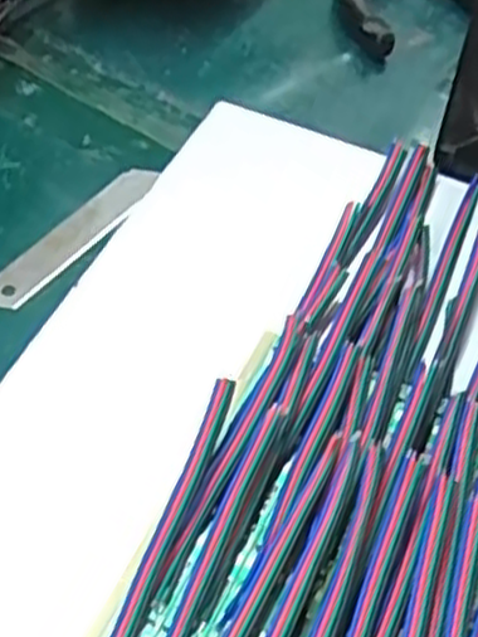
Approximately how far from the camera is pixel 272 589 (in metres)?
0.238

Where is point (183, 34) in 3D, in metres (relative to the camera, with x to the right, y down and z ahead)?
(-0.028, -0.137, 0.444)

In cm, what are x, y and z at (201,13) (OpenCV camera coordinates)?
(-1.9, -15.1, 45.7)

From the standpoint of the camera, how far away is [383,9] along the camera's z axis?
464 millimetres

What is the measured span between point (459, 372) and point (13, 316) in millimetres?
167

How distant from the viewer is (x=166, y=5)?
1.511 ft

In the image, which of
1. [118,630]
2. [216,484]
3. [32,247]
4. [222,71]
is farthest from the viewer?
[222,71]

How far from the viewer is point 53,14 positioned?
0.452 meters

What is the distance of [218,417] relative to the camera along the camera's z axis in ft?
0.838

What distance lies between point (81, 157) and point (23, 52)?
0.256 ft

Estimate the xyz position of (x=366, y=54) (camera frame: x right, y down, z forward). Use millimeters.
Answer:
(61, -126, 441)

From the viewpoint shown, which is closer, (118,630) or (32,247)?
(118,630)

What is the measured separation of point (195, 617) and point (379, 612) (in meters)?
0.050

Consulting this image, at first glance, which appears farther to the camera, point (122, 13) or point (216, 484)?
point (122, 13)

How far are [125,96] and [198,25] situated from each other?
6.0 centimetres

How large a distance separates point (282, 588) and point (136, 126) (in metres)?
0.239

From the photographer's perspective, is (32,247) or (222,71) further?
(222,71)

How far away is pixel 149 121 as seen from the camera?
1.340 feet

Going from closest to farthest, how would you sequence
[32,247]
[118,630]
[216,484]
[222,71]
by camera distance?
1. [118,630]
2. [216,484]
3. [32,247]
4. [222,71]

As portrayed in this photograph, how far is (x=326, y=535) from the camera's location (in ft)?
0.804

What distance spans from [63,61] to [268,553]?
28.3cm

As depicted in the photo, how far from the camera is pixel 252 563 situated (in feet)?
0.795

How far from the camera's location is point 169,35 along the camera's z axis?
0.444m
